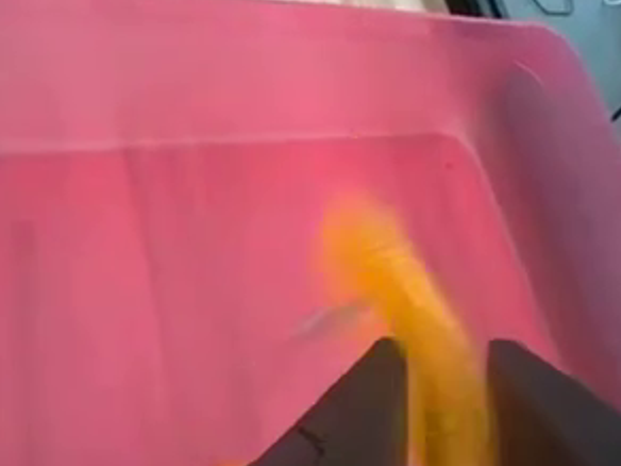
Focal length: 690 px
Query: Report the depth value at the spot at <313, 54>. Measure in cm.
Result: 23.4 cm.
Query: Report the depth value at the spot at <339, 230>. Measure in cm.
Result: 26.9 cm.
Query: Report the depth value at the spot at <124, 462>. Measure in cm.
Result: 20.4 cm.
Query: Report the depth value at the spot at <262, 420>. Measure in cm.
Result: 22.6 cm.
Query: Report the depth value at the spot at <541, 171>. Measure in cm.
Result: 28.5 cm.
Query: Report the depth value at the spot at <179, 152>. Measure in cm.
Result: 25.2 cm.
